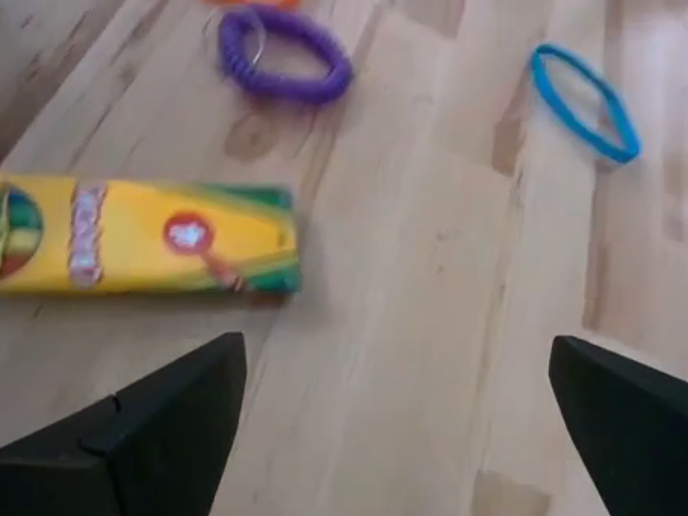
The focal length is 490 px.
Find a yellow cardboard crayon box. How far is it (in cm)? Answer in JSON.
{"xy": [53, 233], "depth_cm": 13.4}
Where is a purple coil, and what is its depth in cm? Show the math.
Pixel: (278, 85)
Opposite edges: (219, 38), (353, 75)
Apparent size = sqrt((353 - 219)^2 + (75 - 38)^2) = 139 px
True size ≈ 5.4 cm
Depth = focal length * true size / apparent size = 490 * 5.4 / 139 = 19.0 cm
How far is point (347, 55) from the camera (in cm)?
20.7
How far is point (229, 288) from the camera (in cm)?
15.1
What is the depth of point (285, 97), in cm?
18.8
